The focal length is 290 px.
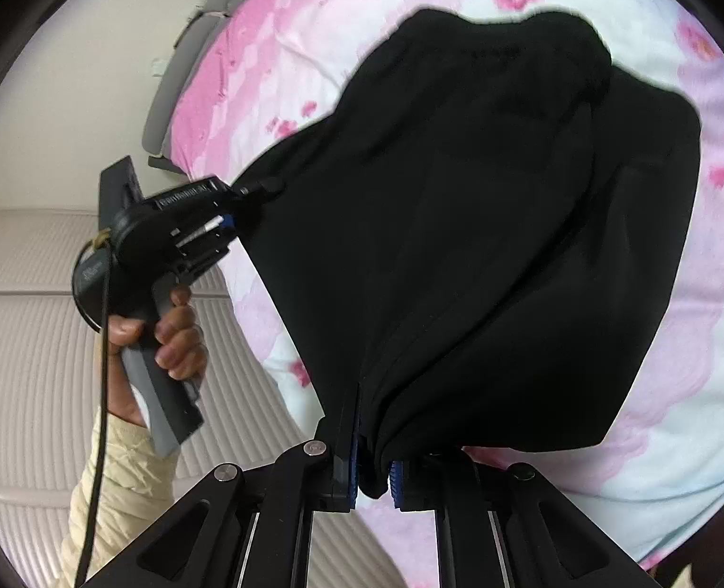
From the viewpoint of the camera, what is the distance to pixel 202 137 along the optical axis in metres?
0.87

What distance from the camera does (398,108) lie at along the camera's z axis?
175 mm

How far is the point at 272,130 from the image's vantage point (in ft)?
1.52

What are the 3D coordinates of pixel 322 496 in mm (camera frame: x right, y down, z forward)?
(-11, 52, 62)

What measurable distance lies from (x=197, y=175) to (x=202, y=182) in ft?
2.98

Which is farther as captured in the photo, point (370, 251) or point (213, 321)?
point (213, 321)

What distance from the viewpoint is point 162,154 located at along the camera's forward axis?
1.23m

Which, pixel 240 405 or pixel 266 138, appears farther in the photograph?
pixel 240 405

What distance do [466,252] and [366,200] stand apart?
0.09 m

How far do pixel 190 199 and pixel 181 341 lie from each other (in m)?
0.10

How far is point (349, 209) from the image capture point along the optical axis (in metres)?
0.20

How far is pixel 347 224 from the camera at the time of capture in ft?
0.66

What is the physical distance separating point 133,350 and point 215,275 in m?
1.47

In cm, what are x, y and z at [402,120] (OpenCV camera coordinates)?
(2.7, -12.0, 17.6)

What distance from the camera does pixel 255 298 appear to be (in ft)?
1.56

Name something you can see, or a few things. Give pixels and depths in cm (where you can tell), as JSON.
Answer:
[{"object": "grey headboard", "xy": [176, 91]}, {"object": "black pants", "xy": [485, 234], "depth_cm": 12.5}]

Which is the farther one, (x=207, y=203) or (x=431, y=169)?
(x=207, y=203)

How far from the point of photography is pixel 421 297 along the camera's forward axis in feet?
0.45
